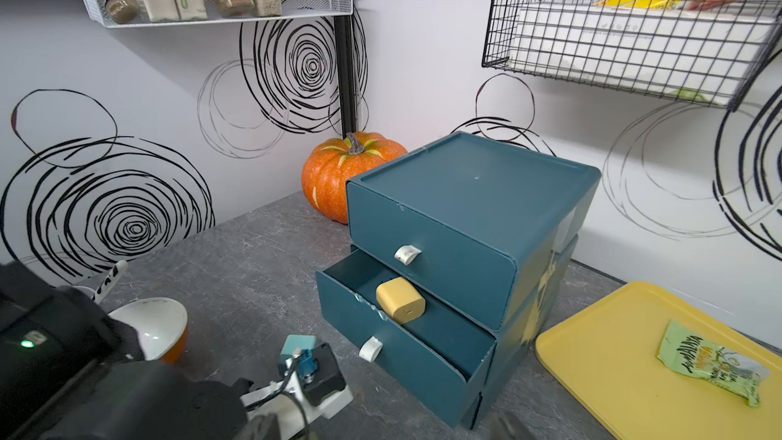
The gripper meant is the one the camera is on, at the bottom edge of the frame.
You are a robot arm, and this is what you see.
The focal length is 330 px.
tool tip to the basket at (638, 44) along axis (centimeters): 31
L/R offset from the gripper to the basket at (638, 44) (centimeters): 25 right
vertical error from the gripper axis to the basket at (638, 44), wrist view (centimeters): 10 up
